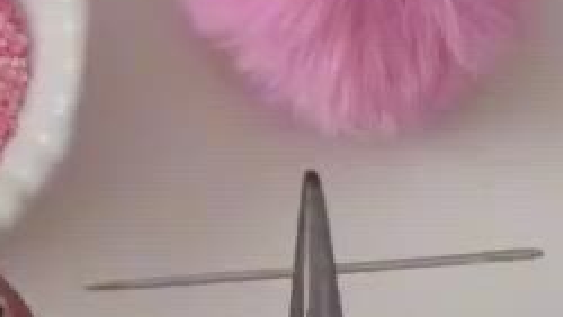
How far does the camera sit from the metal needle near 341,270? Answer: 52.4 cm
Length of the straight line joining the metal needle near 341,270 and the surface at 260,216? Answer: 2.6 cm
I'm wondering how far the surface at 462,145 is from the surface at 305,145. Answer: 3.4 cm
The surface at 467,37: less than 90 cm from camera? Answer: yes
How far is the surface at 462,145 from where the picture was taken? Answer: 54.6 cm
